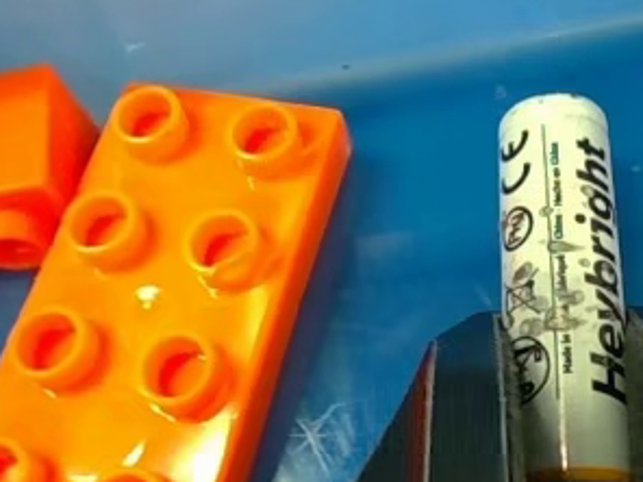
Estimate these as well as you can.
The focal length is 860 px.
Is pixel (626, 7) more remote from the camera than pixel (33, 396)? (Y/N)
Y
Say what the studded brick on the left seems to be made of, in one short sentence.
It seems to be made of shiny, hard plastic.
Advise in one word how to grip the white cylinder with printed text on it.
Gently
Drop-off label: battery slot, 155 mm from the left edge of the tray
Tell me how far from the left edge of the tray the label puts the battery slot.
155 mm
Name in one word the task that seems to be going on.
Grasping
Farther one, pixel (496, 398) or the long orange brick located at (144, 333)? Answer in a sentence.
Of pixel (496, 398) and the long orange brick located at (144, 333), the more remote from the camera is the long orange brick located at (144, 333).
